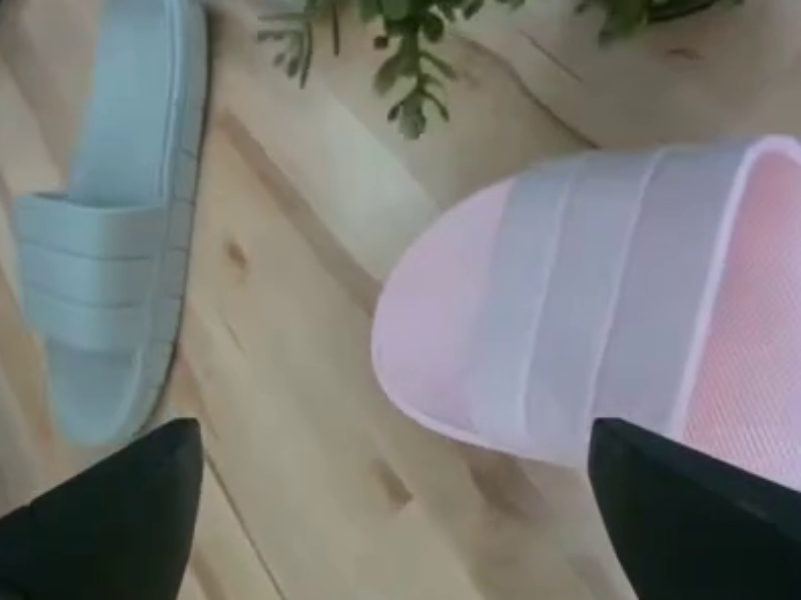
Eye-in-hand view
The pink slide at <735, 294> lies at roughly 18.9 centimeters from the camera.
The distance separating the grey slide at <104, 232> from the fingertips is 25.7 centimeters.
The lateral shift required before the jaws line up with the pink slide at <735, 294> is 10.0 centimeters to the right.
